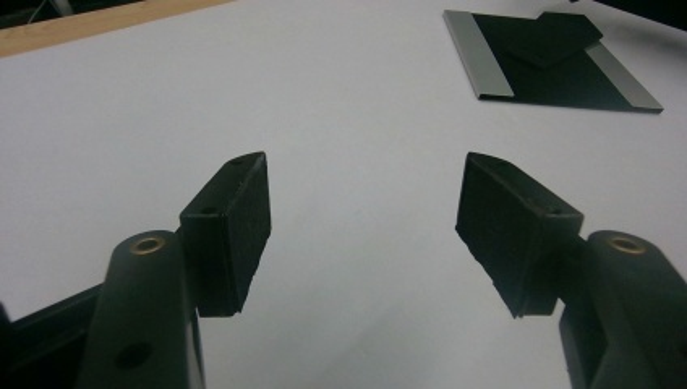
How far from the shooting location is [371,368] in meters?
0.15

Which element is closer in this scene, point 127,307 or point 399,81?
point 127,307

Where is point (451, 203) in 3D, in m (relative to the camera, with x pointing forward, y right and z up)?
(0.214, 0.065, -0.005)

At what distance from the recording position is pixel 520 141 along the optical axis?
0.26 meters

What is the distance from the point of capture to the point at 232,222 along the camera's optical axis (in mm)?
76

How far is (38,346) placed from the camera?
6.2 cm

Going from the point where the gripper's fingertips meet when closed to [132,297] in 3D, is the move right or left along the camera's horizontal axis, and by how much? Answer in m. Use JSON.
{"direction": "left", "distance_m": 0.040}

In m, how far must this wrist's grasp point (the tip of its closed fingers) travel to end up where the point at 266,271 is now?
0.09

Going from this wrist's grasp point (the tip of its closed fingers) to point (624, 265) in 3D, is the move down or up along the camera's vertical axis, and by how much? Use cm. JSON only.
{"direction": "down", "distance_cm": 1.8}

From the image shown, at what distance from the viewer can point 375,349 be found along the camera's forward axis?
0.15m

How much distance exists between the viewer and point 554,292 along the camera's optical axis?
0.08 meters

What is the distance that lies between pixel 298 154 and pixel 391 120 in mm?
79

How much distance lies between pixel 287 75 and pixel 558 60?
0.27m

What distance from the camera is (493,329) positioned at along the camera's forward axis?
6.44 inches

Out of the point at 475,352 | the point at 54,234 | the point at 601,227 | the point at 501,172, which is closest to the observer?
the point at 501,172

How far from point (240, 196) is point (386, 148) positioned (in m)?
0.17

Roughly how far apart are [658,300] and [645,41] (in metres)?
0.51

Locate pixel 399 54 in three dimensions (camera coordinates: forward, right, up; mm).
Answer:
(336, 53, 134)

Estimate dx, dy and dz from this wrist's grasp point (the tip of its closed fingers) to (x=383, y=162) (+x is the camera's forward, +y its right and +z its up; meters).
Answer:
(0.125, 0.021, 0.016)

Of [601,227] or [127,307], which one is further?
[601,227]

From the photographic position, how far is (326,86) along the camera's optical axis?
0.29 metres

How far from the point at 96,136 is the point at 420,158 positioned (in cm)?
21.3

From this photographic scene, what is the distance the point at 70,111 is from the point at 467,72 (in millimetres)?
319

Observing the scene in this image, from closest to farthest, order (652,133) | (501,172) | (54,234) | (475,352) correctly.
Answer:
(501,172), (475,352), (54,234), (652,133)

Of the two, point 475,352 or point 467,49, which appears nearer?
point 475,352

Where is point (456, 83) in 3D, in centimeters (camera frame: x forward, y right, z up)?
(30.7, 9.8, 9.7)

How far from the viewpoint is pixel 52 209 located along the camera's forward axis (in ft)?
0.61
